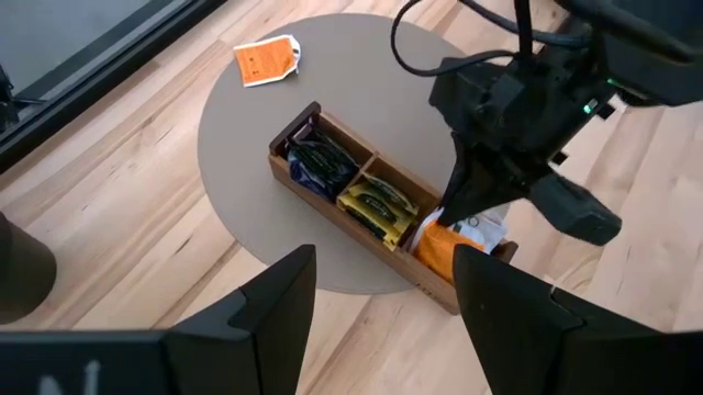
Tell me which of the surface at [174, 219] and the surface at [238, 94] sits nearer to the lens. Reply in plain English. -> Closer: the surface at [174, 219]
Which is the more distant of the surface at [180, 49] and the surface at [473, 162]? Reply in plain English. -> Looks like the surface at [180, 49].
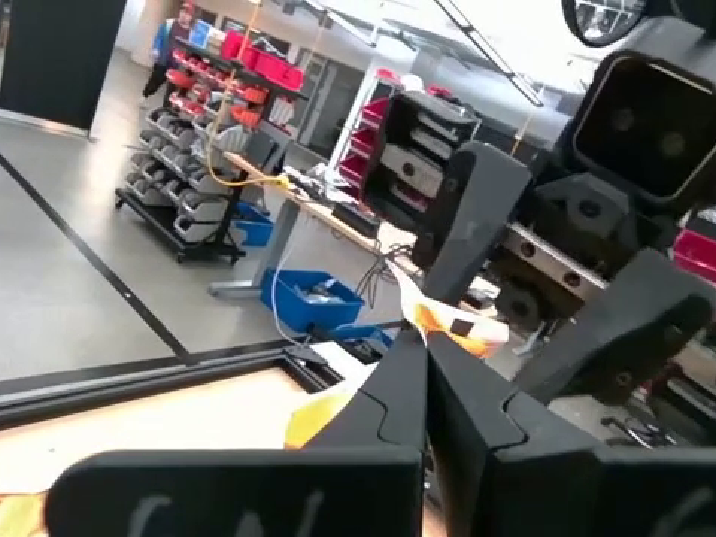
Tell me which of the surface at [206, 273] and the surface at [115, 97] sits nearer to the lens. Reply in plain English. -> Closer: the surface at [206, 273]
Which is the more distant of the surface at [100, 316] and the surface at [601, 437]? Reply in plain English. -> Looks like the surface at [601, 437].
